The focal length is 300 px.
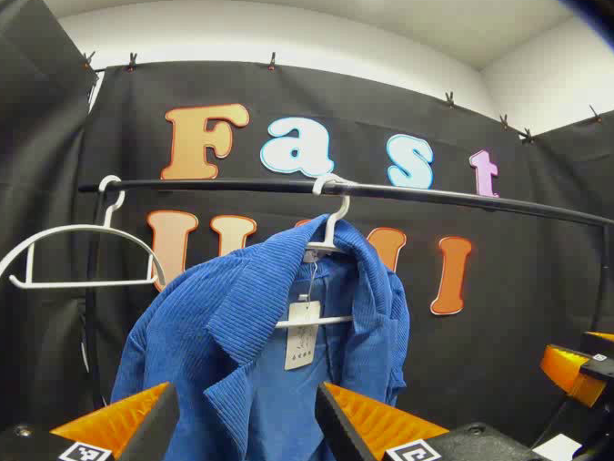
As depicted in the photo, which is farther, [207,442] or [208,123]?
[208,123]

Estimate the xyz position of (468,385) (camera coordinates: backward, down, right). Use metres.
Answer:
(-0.901, 0.690, 0.712)

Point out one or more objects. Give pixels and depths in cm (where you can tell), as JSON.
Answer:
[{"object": "empty white hanger", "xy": [72, 256]}, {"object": "dark rail", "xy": [363, 190], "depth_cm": 33.5}]

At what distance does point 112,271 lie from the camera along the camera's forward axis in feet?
2.42

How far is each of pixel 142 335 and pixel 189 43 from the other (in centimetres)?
128.1

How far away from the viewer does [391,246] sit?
0.87 meters

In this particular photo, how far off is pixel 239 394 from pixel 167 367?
0.218 feet

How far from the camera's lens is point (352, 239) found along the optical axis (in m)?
0.33

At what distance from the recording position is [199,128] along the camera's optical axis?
81.1 centimetres

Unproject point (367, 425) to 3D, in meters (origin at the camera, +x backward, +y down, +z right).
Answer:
(-0.091, 0.087, 0.029)

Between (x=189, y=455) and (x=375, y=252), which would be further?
(x=375, y=252)

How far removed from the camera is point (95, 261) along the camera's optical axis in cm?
34.2

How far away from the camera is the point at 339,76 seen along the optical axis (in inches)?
36.53

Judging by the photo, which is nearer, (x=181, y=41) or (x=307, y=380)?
(x=307, y=380)

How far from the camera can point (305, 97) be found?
0.89 meters

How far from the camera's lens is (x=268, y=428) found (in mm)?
267

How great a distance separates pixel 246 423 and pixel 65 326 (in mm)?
791

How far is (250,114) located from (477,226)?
904 millimetres
